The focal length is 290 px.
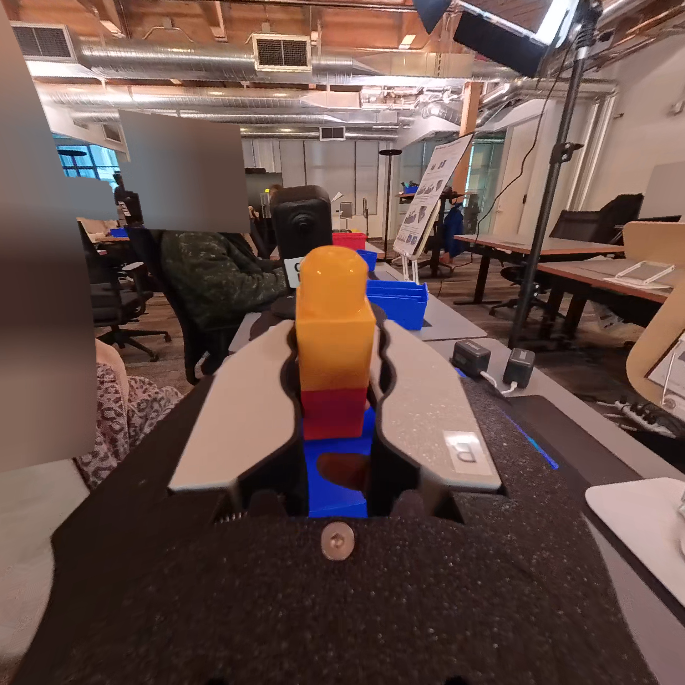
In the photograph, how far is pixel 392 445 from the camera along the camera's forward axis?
0.234 feet

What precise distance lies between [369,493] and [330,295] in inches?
4.09

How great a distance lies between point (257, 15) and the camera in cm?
360.3

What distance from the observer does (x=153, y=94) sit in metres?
4.620

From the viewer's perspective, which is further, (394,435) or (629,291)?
(629,291)

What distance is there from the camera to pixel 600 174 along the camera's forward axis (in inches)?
176.72

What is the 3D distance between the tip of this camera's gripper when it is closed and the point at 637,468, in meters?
0.561

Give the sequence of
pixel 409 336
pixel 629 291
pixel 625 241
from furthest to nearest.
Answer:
pixel 625 241
pixel 629 291
pixel 409 336

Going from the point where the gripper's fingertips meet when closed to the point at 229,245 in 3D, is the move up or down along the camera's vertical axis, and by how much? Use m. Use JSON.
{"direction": "up", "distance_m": 0.381}

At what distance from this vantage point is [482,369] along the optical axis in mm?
650

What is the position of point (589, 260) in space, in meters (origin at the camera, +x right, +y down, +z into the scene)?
(1.817, -0.604, 2.111)

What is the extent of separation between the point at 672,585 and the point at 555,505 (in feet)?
1.432

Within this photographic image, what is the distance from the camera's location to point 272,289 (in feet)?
3.645

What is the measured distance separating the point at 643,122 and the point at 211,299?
6.096 meters

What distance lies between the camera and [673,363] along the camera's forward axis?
1.077 ft

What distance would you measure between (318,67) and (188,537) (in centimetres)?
508.1

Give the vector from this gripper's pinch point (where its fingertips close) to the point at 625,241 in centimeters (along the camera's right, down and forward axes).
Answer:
(155.4, -54.5, 143.4)

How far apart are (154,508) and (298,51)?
4997 millimetres

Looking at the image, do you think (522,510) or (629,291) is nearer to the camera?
(522,510)

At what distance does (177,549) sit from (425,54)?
18.056 ft

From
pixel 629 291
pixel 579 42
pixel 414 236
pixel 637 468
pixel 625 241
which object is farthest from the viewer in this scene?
pixel 625 241

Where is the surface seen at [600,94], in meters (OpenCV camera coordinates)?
(3.691, -3.548, 4.115)

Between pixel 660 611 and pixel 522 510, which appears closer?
pixel 522 510

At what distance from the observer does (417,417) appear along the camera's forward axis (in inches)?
3.10

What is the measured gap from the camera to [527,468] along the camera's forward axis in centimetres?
6.7

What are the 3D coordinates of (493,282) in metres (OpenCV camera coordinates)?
(2.219, -0.876, 4.211)

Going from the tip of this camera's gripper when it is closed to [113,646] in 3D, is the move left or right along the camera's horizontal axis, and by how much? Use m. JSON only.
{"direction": "left", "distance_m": 0.029}
